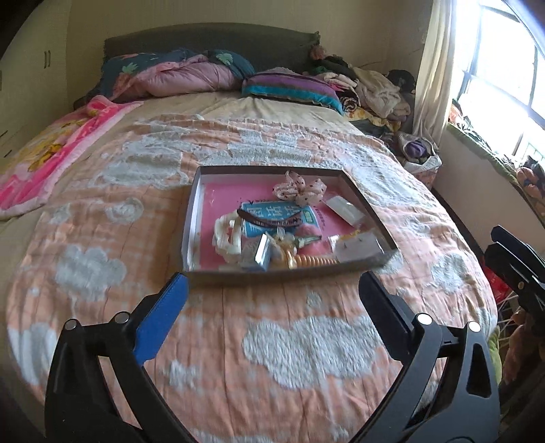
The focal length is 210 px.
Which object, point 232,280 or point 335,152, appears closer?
point 232,280

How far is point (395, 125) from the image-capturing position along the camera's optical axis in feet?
4.93

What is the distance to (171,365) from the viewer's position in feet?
0.52

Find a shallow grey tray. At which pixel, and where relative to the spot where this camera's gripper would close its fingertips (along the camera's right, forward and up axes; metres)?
[191,218], offset (-0.117, 0.160, 0.033)

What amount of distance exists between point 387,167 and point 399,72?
5.860 feet

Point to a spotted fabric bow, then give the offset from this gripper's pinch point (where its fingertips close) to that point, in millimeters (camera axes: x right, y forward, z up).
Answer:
(300, 189), offset (52, 249, 85)

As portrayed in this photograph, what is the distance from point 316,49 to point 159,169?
1.96 meters

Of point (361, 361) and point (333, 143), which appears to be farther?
point (333, 143)

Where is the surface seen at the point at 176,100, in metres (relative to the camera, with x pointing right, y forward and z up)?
(-0.515, 0.928, 0.634)

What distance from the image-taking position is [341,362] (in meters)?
0.19

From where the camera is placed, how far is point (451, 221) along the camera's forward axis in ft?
1.41

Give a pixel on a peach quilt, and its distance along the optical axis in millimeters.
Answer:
(238, 327), 207 millimeters

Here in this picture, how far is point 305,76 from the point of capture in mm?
1085

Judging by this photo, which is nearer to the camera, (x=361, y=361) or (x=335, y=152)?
(x=361, y=361)

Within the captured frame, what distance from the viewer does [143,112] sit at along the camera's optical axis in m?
0.76

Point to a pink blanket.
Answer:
[44, 164]

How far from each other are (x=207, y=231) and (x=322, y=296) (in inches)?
7.36

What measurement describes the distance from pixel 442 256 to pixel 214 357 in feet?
1.49

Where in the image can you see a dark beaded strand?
[258,219]

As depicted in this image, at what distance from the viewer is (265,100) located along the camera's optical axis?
40.53 inches

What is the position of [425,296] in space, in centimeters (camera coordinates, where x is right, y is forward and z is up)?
(25.4, 26.0, -13.2)

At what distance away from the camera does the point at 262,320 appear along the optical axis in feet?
0.71
